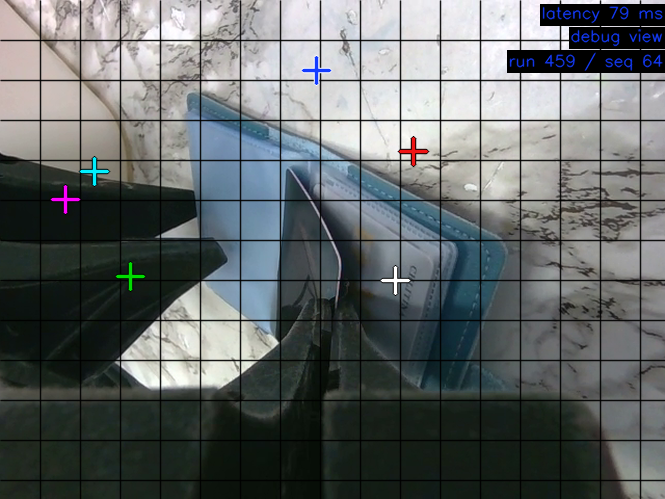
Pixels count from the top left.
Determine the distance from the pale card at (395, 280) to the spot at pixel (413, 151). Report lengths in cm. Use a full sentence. The straight-line distance between the pale card at (395, 280) and the spot at pixel (413, 151) is 3.9 centimeters.
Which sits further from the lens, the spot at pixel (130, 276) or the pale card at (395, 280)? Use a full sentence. Given the pale card at (395, 280) and the spot at pixel (130, 276), the farther one from the lens is the spot at pixel (130, 276).
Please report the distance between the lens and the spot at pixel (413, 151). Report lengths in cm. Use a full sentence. The spot at pixel (413, 151) is at a depth of 13.2 centimeters.
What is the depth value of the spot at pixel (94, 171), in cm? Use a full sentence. The spot at pixel (94, 171) appears at a camera distance of 26.5 centimeters.
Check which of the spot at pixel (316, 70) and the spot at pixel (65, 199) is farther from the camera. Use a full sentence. Looking at the spot at pixel (316, 70) and the spot at pixel (65, 199), the one further back is the spot at pixel (65, 199).
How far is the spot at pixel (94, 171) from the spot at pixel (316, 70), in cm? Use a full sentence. A string stretched from the spot at pixel (94, 171) to the spot at pixel (316, 70) would measure 17.6 centimeters.
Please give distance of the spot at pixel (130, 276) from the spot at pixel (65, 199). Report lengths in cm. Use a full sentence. Between the spot at pixel (130, 276) and the spot at pixel (65, 199), the distance is 4.4 centimeters.
